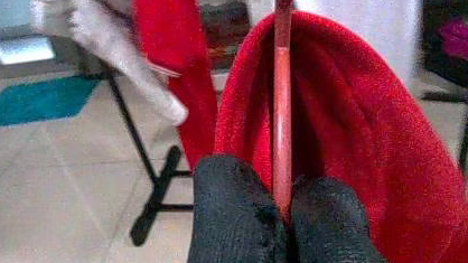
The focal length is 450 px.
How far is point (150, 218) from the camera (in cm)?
118.6
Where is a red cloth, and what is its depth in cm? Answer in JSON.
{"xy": [362, 132], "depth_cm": 12.2}
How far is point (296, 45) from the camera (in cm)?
11.7
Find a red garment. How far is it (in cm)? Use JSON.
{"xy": [168, 22], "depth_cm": 74.3}
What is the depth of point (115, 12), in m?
0.88
